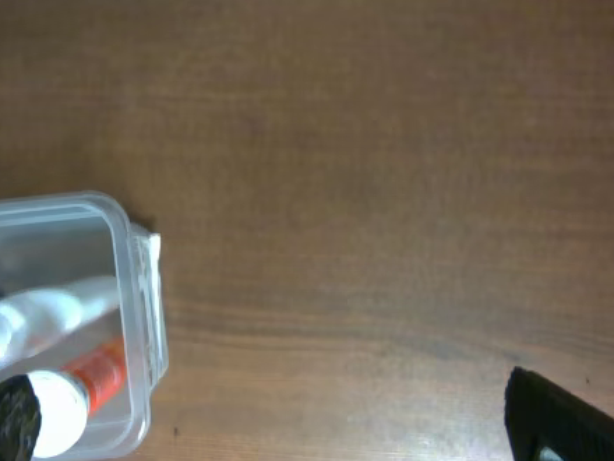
Camera-to-surface at (558, 425) range in m?
Roughly 0.083 m.

How far back from the lens is the surface at (285, 397) in m?
Roughly 0.320 m.

camera-to-surface at (392, 351) minus camera-to-surface at (140, 271) in m?
Roughly 0.072 m.

The surface at (109, 18) is how far from the camera in m?
Roughly 0.322 m.

0.2 m: is the surface at (210, 108) farther than that from the camera?
Yep.

